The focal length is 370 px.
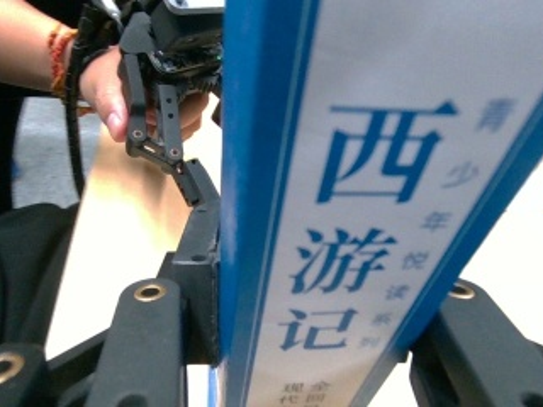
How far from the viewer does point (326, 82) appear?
0.038 meters

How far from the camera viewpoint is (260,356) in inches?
2.67

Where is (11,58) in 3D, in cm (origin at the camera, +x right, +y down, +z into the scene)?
(-21.8, -12.2, 29.4)

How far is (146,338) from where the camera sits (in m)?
0.059

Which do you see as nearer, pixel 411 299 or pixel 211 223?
pixel 411 299

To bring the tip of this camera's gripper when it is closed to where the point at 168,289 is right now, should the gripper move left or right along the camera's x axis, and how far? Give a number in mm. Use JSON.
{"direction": "left", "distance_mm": 22}

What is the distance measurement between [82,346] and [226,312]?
27mm

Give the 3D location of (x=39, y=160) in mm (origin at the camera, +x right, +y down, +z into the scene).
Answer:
(-882, -165, 1347)

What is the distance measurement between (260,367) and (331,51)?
0.188ft

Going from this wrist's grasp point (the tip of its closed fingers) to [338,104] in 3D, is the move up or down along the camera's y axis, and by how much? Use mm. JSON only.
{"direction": "up", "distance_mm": 17}

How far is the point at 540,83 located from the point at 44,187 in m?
1.459

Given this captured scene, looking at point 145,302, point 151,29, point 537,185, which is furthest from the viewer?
point 537,185

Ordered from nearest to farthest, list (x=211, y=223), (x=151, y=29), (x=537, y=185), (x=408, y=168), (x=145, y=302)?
1. (x=408, y=168)
2. (x=145, y=302)
3. (x=211, y=223)
4. (x=151, y=29)
5. (x=537, y=185)

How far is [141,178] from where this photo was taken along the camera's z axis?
316 mm

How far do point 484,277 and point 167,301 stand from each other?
298 millimetres

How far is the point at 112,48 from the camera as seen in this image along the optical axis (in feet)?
0.849

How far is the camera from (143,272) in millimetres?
244

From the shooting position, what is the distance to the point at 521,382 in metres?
0.053

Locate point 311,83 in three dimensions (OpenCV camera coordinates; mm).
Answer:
(4, -12, 38)

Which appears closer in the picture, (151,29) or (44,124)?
(151,29)

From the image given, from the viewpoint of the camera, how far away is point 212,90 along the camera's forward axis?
234 mm

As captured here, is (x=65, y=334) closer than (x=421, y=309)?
No

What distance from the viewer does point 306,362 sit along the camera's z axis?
0.070 meters

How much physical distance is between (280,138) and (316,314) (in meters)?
0.033

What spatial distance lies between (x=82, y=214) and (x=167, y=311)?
0.243 meters

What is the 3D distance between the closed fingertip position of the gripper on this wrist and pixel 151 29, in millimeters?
153

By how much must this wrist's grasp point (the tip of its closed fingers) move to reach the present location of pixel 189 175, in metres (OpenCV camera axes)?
(-0.047, -0.022, 0.088)
